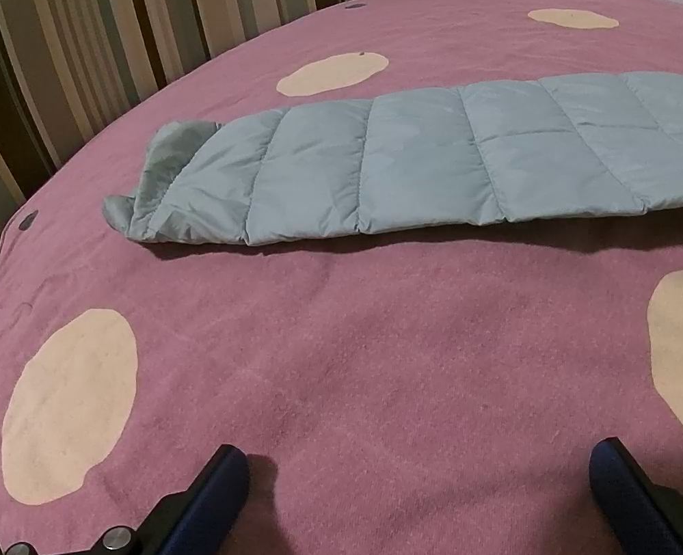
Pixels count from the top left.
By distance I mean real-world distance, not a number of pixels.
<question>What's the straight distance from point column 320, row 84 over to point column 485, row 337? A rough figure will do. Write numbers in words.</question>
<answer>eleven inches</answer>
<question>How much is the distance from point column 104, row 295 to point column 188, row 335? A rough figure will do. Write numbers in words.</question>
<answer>three inches</answer>
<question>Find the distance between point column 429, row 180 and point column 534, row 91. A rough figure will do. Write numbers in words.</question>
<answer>four inches</answer>
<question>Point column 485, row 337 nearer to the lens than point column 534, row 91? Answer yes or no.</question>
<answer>yes</answer>
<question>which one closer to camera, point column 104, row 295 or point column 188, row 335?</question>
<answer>point column 188, row 335</answer>
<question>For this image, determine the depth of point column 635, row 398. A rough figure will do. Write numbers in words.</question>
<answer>four inches</answer>
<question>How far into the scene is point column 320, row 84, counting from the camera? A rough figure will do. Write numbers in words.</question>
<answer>thirteen inches</answer>
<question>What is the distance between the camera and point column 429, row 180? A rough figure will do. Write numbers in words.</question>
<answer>six inches</answer>
